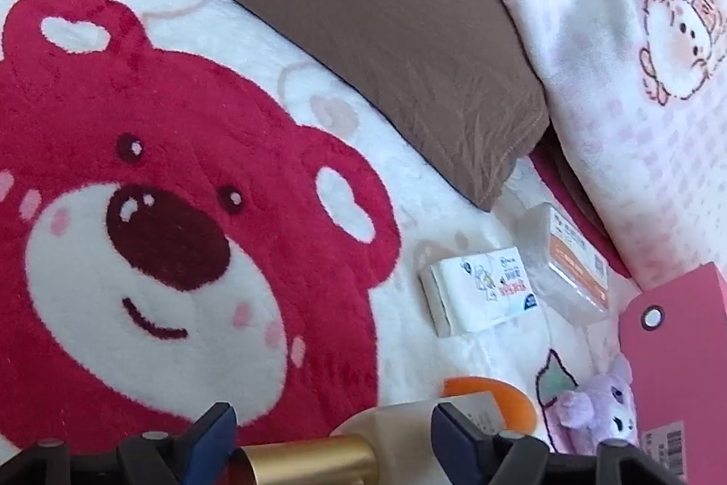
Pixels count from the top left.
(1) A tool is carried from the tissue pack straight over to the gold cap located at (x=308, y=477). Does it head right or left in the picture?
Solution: Left.
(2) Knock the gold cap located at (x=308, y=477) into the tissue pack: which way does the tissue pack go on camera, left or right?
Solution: Right.
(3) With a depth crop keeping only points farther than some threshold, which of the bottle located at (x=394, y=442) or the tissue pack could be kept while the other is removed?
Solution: The tissue pack.
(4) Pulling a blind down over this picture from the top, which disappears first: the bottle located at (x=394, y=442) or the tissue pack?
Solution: The tissue pack.
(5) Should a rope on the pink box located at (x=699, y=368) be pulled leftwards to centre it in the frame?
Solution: Yes.
